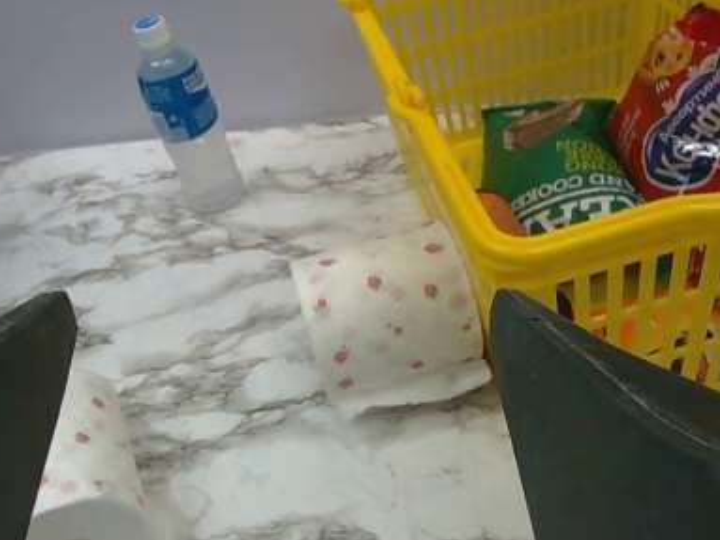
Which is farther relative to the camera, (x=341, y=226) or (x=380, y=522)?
(x=341, y=226)

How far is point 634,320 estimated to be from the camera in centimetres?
39.2

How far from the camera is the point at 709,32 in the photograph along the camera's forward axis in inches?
21.60

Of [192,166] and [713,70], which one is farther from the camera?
[192,166]

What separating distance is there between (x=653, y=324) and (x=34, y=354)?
1.101 ft

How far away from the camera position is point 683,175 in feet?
1.790

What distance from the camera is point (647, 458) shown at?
8.6 cm

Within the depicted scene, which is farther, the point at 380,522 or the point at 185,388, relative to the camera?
the point at 185,388

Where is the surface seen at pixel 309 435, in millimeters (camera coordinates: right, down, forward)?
(-38, 122, 556)

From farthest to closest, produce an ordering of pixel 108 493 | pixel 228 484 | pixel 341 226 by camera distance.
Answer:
pixel 341 226
pixel 228 484
pixel 108 493

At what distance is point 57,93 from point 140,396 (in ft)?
1.501

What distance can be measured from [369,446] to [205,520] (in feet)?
0.411

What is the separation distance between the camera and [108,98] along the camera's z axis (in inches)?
34.41

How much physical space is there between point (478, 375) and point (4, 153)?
731 millimetres

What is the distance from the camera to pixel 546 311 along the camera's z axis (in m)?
0.130

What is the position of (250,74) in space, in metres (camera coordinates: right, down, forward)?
(-0.126, -0.226, 0.833)

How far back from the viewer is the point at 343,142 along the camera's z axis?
0.824 meters

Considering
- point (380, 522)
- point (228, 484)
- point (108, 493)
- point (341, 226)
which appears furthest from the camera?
point (341, 226)

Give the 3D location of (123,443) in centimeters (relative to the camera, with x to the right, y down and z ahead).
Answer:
(-16.2, 11.8, 50.2)

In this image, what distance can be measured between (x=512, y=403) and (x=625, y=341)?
28.1 centimetres

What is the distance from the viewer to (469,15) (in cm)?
69.0

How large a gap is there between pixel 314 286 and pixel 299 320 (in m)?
0.132

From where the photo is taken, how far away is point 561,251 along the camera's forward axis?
1.013 ft
